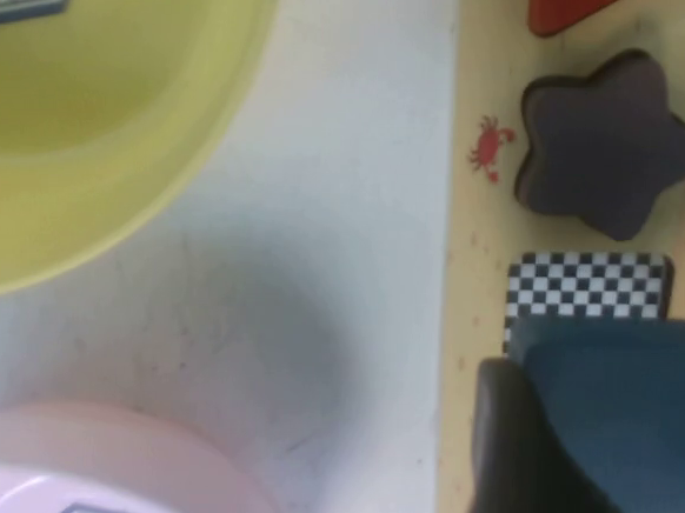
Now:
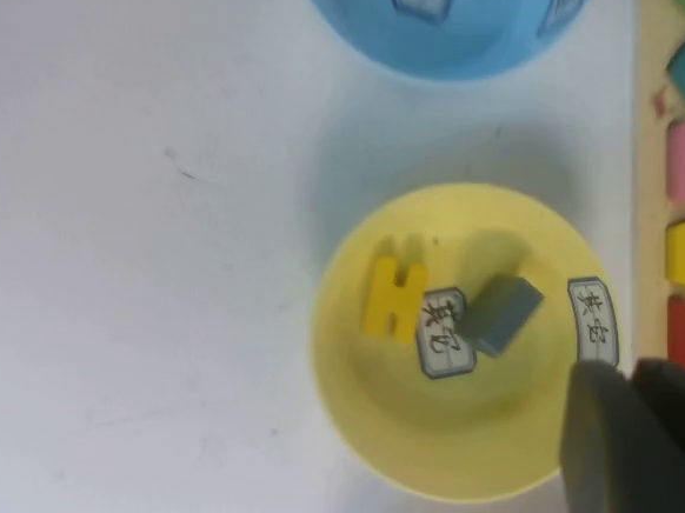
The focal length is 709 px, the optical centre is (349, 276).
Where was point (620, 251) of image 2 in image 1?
out of view
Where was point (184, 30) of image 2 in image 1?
out of view
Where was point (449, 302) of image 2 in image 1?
out of view
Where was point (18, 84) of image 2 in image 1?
out of view
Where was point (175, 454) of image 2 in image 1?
out of view
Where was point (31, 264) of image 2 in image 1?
out of view
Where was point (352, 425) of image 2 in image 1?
out of view
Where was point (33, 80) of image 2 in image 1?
out of view
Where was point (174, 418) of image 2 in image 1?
out of view
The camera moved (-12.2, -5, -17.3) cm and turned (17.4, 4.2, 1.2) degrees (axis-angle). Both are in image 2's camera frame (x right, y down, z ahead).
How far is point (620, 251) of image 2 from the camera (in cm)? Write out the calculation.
In image 1: out of view, so can't triangulate
Depth ≈ 33.3 cm
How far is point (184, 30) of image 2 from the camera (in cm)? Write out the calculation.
In image 1: out of view, so can't triangulate
Depth ≈ 31.9 cm
